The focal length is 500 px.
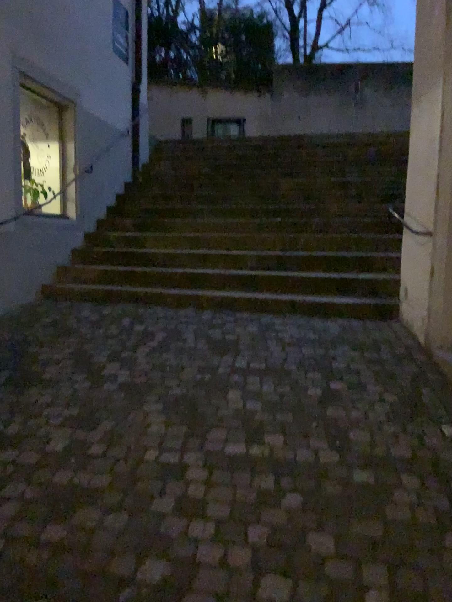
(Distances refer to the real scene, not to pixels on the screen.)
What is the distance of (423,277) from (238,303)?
163 centimetres

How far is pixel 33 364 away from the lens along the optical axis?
3.28 meters

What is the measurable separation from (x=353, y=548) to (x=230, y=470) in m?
0.61

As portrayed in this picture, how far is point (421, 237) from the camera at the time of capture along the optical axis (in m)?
3.71

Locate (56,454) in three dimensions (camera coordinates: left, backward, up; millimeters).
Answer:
(763, -2248, -723)

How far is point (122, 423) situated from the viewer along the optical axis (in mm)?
2508

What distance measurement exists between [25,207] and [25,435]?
2.71 metres

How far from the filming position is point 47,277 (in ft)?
16.2

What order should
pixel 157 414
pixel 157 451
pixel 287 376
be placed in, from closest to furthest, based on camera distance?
1. pixel 157 451
2. pixel 157 414
3. pixel 287 376

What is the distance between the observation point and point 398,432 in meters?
2.40

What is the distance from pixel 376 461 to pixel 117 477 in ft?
3.68

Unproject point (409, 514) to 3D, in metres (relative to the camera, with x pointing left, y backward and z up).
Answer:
(-0.69, -1.85, -0.82)

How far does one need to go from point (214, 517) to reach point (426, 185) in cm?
287

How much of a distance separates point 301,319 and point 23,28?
352 cm

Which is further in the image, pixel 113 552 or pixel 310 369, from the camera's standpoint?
pixel 310 369

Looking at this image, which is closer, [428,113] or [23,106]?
[428,113]

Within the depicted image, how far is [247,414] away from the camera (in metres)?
2.58

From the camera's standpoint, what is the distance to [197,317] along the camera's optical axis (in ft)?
14.0

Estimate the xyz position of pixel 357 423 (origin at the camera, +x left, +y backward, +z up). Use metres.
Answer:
(-0.66, -2.49, -0.65)

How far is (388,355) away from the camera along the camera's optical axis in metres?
3.38

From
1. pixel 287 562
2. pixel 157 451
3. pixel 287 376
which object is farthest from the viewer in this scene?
pixel 287 376

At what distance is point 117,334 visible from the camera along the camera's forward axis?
12.7ft
